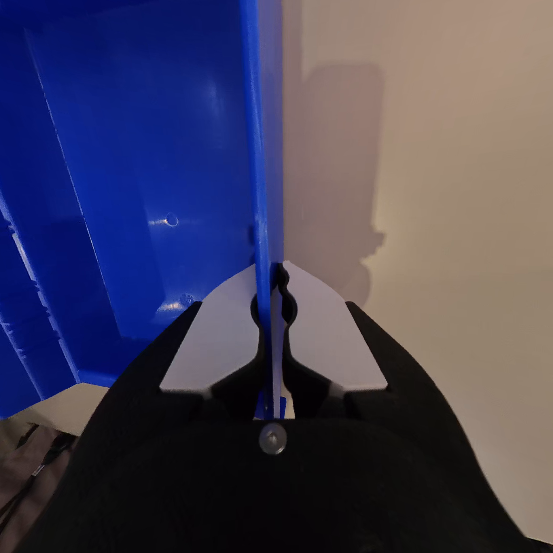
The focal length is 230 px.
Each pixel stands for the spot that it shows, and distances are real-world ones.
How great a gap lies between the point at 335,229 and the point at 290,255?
39 mm

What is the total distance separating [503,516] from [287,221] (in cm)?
16.0

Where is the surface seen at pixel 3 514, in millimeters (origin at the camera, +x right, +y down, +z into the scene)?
(-399, 348, 339)

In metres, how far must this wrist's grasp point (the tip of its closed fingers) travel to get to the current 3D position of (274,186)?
0.052

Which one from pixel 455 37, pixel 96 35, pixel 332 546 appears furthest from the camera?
pixel 96 35

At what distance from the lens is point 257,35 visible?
0.068 m

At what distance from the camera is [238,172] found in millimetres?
164

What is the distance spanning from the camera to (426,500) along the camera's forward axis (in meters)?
0.042

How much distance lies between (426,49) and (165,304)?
0.256 meters

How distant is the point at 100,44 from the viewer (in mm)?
154

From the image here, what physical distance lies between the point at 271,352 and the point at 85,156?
8.41 inches

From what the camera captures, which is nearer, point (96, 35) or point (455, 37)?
point (455, 37)

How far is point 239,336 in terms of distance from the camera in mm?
80

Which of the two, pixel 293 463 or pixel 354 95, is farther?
pixel 354 95

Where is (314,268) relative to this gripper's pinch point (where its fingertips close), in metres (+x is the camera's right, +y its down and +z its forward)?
(0.032, 0.000, 0.038)

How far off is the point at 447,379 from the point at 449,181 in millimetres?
155

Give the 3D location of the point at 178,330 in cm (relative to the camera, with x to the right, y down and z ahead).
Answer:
(-3.5, 1.9, 8.3)

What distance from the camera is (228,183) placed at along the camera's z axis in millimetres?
168

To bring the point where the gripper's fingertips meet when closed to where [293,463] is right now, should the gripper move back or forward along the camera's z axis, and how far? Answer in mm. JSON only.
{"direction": "back", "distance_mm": 99}

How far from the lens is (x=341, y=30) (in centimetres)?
12.9

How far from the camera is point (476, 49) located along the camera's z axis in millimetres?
120

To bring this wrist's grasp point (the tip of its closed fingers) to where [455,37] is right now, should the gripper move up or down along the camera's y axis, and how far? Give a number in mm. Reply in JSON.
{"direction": "up", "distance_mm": 117}

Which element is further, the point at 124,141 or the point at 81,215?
the point at 81,215

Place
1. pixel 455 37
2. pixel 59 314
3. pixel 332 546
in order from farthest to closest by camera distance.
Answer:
pixel 59 314
pixel 455 37
pixel 332 546

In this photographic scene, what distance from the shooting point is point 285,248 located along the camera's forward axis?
0.596 feet

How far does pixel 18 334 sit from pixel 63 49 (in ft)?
0.678

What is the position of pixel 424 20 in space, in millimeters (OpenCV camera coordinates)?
(77, -133, 120)
